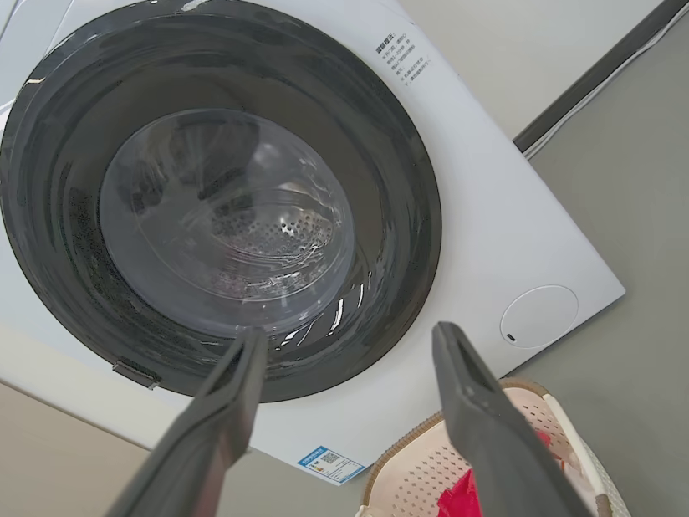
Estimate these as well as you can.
1. Is point (59, 274) nearer than 11 inches to the camera or not? (Y/N)
N.
2. between the basket seen at (410, 483) and point (466, 1) which is further from camera
Point (466, 1).
3. Give me the depth of point (22, 87). Give it in inches.
16.3 inches.
4. I'd like the distance from the camera to point (593, 329). Give it in inches.
24.0 inches.
5. Tell me how far into the scene point (305, 510) sits, measured from the camera. Give it in inches.
33.8 inches.
